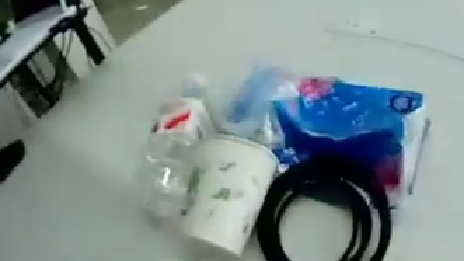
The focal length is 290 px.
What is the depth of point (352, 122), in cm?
22.6
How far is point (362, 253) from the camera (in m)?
0.187
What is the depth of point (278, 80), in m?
0.342
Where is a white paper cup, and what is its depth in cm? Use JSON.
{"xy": [234, 171], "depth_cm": 21.4}
